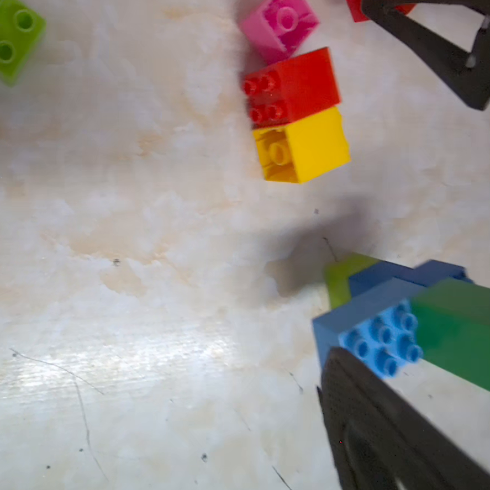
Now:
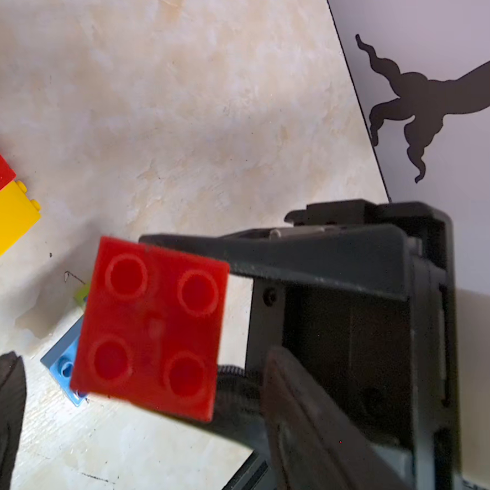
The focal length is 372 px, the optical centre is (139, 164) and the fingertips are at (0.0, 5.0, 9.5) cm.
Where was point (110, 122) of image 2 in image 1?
[414, 93]
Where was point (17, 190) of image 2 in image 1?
[336, 120]
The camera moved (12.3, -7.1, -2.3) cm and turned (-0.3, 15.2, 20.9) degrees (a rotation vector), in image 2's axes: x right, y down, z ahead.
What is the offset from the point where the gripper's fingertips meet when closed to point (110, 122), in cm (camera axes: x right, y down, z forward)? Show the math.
Match in image 1: (414, 93)
Lens distortion: small
Without the rotation = (414, 93) rotated by (0.3, -15.2, -20.9) degrees = (250, 35)
Shift in x = 250 - 110 = 140 px
Pixels from centre = 250 - 139 = 111 px
Depth = (focal length * move right - pixels from centre * move ahead) / shift = (372 * 12.3 - 111 * (-2.3)) / 140 = (4575.6 - (-255.3)) / 140 = 4830.9 / 140 = 34.5 cm
Right of the camera: about -2.7 cm
Down from the camera: about -3.7 cm
From the fingertips = (right, down, depth) - fingertips = (-2.7, -3.7, 34.5) - (0.0, 5.0, 9.5) = (-2.7, -8.7, 25.0) cm
Between the fingers? no
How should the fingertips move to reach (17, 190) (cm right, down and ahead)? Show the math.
Match in image 1: (336, 120)
Lens distortion: small
Without the rotation = (336, 120) rotated by (0.3, -15.2, -20.9) degrees = (199, 77)
Shift in x = 199 - 17 = 182 px
Pixels from centre = 199 - 139 = 60 px
Depth = (focal length * move right - pixels from centre * move ahead) / shift = (372 * 12.3 - 60 * (-2.3)) / 182 = (4575.6 - (-138)) / 182 = 4713.6 / 182 = 25.9 cm
Right of the camera = (x - centre x) * depth / focal length = (17 - 139) * 25.9 / 372 = -8.5 cm
Down from the camera = (y - centre y) * depth / focal length = (190 - 164) * 25.9 / 372 = 1.8 cm
From the fingertips = (right, down, depth) - fingertips = (-8.5, 1.8, 25.9) - (0.0, 5.0, 9.5) = (-8.5, -3.2, 16.4) cm
Between the fingers? no
